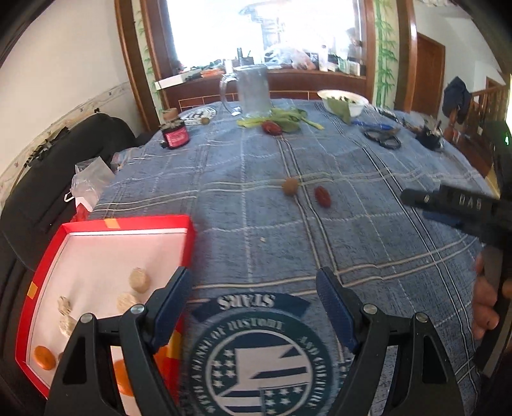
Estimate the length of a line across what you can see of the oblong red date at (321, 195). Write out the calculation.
Physical span ≈ 3.1 cm
Endpoints: (317, 186), (328, 208)
Apparent span = √((328 − 317)² + (208 − 186)²) = 25 px
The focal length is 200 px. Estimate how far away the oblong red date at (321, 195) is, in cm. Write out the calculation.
Depth = focal length × physical span / apparent span = 200 × 3.1 / 25 = 24.8 cm
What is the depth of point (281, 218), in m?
0.23
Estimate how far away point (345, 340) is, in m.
0.07
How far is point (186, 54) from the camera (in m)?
0.95
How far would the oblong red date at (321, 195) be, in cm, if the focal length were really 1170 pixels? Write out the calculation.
Depth = focal length × physical span / apparent span = 1170 × 3.1 / 25 = 145.1 cm
